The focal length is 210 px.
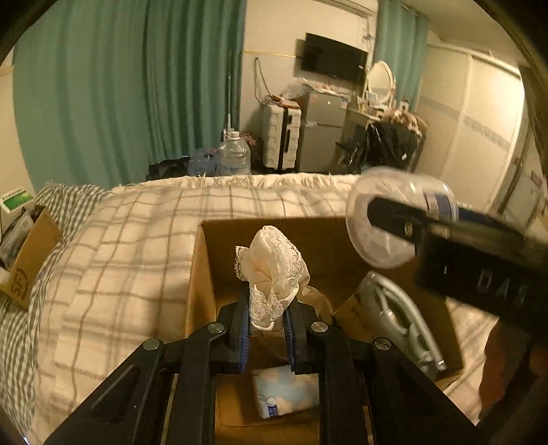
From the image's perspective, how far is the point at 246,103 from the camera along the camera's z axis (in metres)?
1.77

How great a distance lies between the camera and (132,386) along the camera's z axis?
1.65 inches

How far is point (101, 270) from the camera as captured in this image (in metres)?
0.21

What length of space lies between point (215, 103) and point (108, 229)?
1.95 meters

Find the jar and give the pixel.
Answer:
[372,242]

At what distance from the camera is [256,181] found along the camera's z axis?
1.815 ft

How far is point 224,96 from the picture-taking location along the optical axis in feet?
5.57

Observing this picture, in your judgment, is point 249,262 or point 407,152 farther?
point 407,152

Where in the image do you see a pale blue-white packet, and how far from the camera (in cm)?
[288,394], 15.0 cm

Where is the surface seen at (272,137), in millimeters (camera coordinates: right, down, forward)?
(51, -802, 1634)

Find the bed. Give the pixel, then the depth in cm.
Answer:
[130,246], 25.8 cm

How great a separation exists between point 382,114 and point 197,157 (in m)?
1.89

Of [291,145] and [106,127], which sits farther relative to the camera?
[291,145]

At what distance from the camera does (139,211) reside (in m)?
0.32

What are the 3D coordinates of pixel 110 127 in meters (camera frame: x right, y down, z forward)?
(-0.995, -0.680, 0.951)

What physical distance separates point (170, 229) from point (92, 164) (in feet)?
3.34

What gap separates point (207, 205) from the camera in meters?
0.34

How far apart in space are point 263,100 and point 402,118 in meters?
1.27

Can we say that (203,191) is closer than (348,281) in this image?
No

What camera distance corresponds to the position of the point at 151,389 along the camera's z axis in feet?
0.14
